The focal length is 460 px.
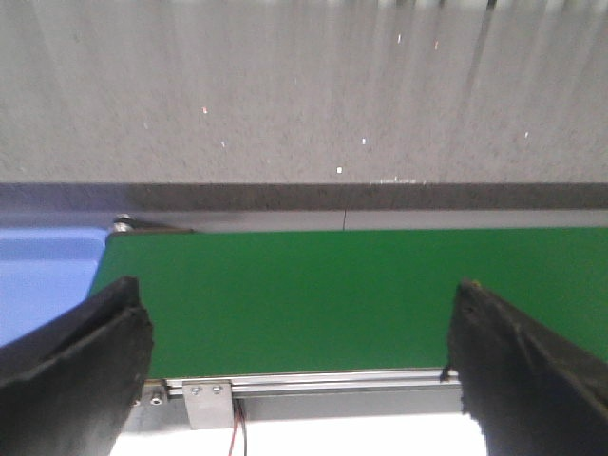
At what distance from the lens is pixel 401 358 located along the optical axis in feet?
1.15

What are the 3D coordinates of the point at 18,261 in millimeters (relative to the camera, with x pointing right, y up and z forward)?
(-304, -58, 498)

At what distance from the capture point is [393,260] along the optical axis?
0.42 meters

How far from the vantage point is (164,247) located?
1.407ft

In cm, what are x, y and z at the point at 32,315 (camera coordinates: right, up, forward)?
(-25.8, -10.3, 44.6)

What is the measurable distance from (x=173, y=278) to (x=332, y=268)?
0.14 meters

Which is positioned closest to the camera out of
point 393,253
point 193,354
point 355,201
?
point 193,354

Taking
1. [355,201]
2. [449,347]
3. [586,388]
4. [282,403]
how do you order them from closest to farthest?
[586,388], [449,347], [282,403], [355,201]

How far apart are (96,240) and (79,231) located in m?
0.02

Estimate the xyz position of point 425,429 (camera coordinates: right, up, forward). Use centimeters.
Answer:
(9.7, -18.0, 38.0)

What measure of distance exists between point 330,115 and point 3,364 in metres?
0.47

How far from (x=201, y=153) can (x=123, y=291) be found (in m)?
0.43

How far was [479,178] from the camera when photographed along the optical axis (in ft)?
1.60

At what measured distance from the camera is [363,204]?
49.4cm

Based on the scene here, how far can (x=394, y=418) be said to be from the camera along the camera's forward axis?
0.39 metres

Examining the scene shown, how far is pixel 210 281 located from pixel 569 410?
0.36 meters

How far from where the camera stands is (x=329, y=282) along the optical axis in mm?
403

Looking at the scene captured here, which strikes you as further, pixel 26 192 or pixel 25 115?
pixel 25 115

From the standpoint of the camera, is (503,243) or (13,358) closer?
(13,358)

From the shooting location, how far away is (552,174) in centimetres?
50.0

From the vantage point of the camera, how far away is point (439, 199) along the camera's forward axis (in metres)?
0.50

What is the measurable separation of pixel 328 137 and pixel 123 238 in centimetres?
24.4

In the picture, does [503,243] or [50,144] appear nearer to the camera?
[503,243]
